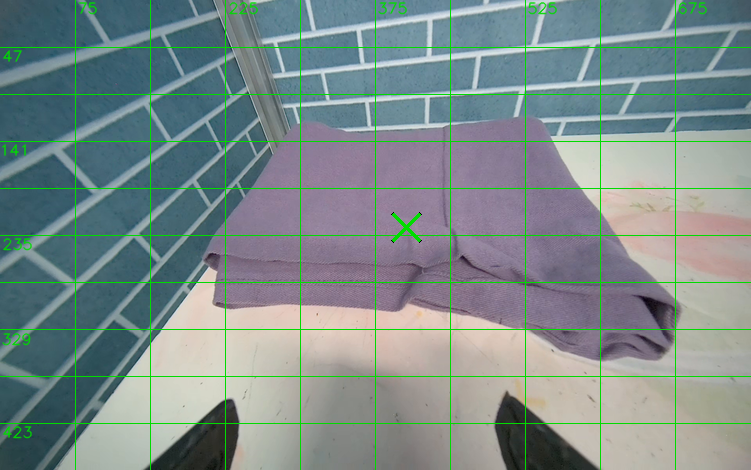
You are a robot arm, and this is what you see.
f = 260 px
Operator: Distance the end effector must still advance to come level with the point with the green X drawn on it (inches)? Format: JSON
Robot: {"result_in": 5.5}
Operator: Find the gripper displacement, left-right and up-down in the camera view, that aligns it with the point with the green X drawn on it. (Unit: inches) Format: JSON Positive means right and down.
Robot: {"right_in": 1.2, "down_in": -0.1}
